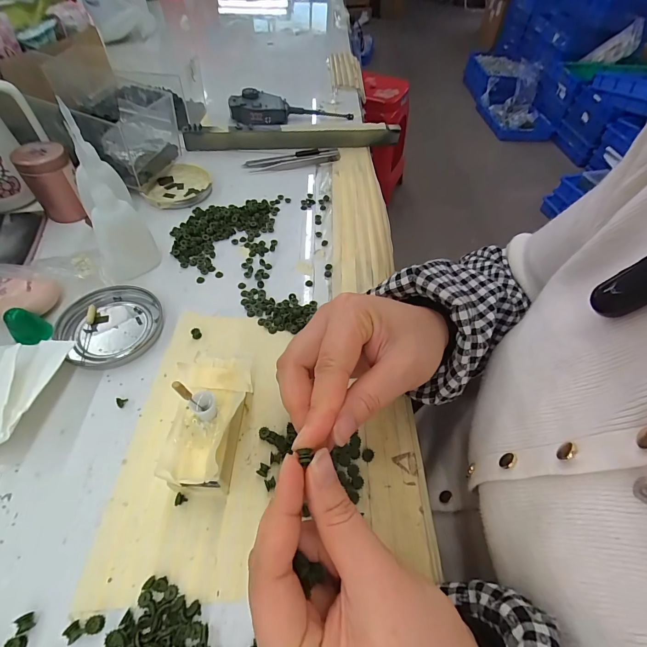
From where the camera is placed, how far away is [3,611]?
0.578 ft

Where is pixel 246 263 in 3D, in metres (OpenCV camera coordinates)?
(-0.076, -0.059, 0.337)

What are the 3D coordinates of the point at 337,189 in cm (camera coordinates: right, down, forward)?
(1.7, -16.6, 42.1)

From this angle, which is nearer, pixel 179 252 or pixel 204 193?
pixel 179 252

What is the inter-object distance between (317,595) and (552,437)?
5.77 inches

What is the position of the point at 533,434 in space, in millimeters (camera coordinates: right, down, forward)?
(122, 64, 199)

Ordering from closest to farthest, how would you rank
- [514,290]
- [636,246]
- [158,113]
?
[636,246] < [514,290] < [158,113]

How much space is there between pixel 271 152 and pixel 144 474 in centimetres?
42.2

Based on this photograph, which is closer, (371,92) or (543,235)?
(543,235)

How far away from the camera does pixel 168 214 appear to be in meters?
0.379

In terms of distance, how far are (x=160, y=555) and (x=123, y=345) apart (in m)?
0.155

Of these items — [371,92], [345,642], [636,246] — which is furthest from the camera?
[371,92]

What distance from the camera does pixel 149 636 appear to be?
0.170 metres

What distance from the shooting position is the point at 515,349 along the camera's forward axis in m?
0.236

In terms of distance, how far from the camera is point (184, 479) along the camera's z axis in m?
0.188

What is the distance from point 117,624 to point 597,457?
255mm

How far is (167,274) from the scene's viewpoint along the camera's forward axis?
32.3 centimetres

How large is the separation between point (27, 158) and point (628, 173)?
1.552 feet

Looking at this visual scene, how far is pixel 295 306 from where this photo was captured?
0.309 meters

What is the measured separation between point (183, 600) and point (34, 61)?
0.609m

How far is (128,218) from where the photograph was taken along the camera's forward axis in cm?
29.2

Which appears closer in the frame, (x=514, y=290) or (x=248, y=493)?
(x=248, y=493)

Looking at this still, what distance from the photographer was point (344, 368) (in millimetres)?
173
